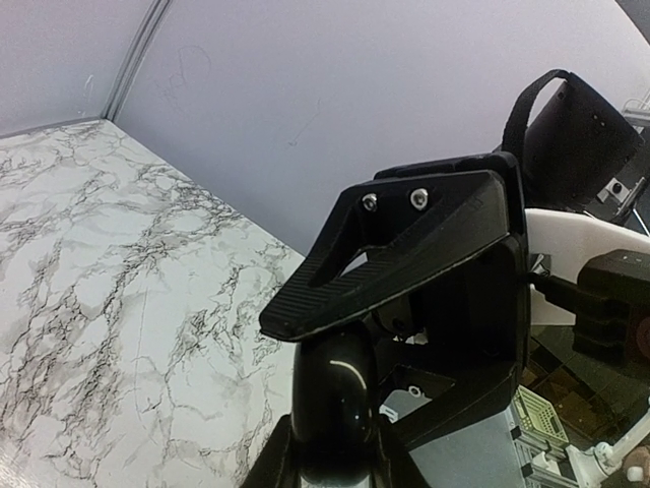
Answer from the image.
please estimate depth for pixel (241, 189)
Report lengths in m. 0.743 metres.
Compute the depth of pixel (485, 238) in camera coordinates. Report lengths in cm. 9.6 centimetres.
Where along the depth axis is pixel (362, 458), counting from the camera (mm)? 70 millimetres.
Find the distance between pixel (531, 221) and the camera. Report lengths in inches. 4.8 inches.
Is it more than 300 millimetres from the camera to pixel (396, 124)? Yes.
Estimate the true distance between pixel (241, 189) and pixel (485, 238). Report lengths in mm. 705 millimetres.
